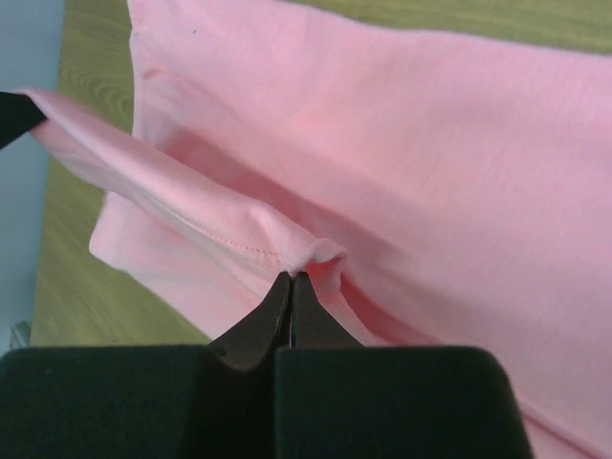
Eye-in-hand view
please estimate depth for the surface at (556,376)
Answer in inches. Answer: 5.4 inches
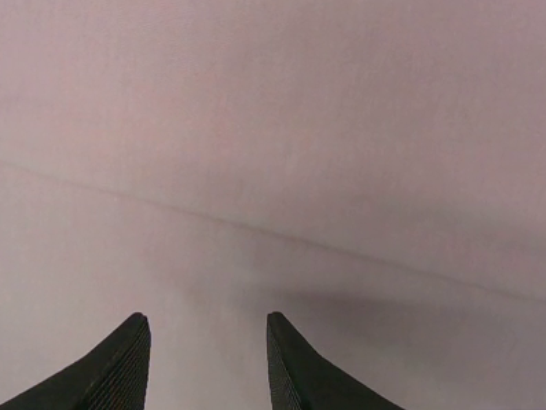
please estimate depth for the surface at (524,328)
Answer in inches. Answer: 5.7 inches
